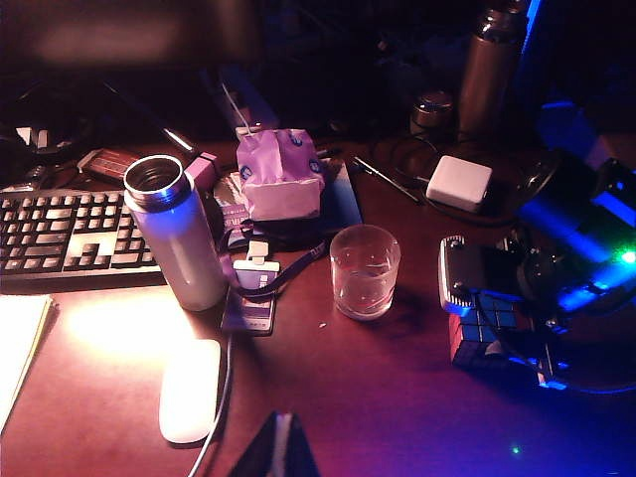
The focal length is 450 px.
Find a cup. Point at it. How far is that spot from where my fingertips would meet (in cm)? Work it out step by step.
Where the fingertips would meet: pixel (282, 420), depth ≈ 9.5 cm
Cup: pixel (364, 271), depth ≈ 53.4 cm
Forward = object depth - fingertip depth = 53.4 - 9.5 = 43.9 cm
Right of the fingertips ≈ 5.4 cm
Down from the fingertips ≈ 0.0 cm
Distance = √(forward² + right² + down²) = √(43.9² + 5.4² + 0.0²) = 44.2 cm
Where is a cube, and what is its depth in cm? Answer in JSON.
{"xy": [474, 339], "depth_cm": 45.4}
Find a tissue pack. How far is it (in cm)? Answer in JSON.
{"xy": [280, 173], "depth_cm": 58.6}
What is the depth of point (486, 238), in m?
0.630
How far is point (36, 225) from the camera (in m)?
0.618
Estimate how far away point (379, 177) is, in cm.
71.3
